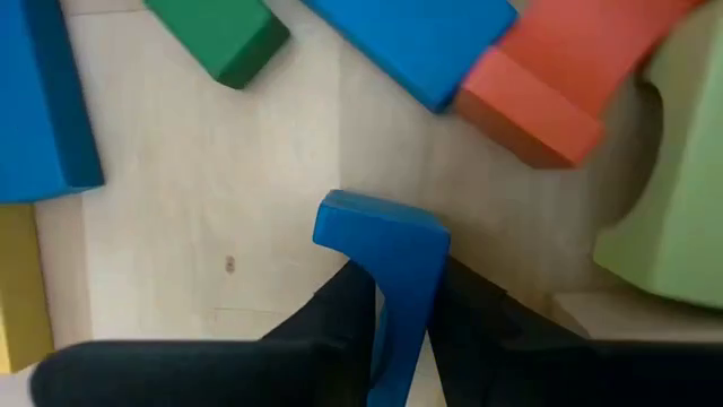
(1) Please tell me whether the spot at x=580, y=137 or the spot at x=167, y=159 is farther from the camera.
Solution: The spot at x=167, y=159.
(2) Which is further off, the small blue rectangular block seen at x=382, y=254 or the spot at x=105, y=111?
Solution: The spot at x=105, y=111.
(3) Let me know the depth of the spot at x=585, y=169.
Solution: 102 millimeters.
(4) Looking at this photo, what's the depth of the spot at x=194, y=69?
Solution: 117 millimeters.
